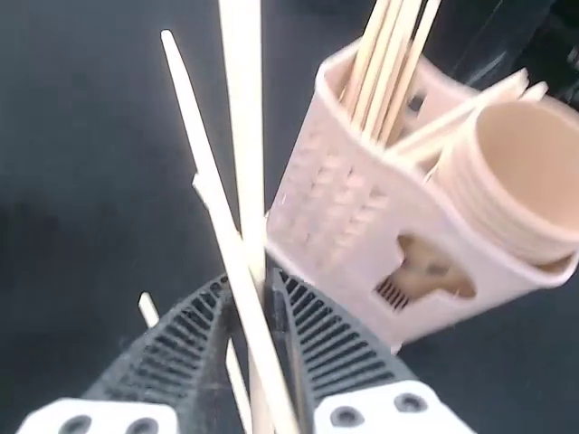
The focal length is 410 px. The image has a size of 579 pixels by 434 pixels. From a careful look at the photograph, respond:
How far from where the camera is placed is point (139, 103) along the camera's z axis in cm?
34.4

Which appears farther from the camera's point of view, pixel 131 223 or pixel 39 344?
pixel 131 223

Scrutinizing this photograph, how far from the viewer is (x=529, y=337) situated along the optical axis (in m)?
0.350

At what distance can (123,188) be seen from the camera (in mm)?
305

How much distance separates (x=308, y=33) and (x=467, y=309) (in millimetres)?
342

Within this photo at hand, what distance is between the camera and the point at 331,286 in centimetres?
29.4

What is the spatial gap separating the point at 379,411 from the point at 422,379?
10.35 inches

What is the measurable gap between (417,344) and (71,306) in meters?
0.245

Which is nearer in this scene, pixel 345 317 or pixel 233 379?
pixel 345 317

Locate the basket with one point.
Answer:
(362, 208)

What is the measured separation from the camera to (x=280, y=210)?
11.47 inches

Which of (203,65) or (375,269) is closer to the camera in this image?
(375,269)

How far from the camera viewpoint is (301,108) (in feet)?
1.293

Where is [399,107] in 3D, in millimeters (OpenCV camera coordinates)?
(72, -65, 258)

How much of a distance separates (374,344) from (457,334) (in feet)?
0.905

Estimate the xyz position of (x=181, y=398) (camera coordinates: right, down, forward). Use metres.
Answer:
(-0.020, 0.036, 0.080)

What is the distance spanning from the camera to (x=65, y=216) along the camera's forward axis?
0.931ft

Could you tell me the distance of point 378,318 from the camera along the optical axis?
283 millimetres
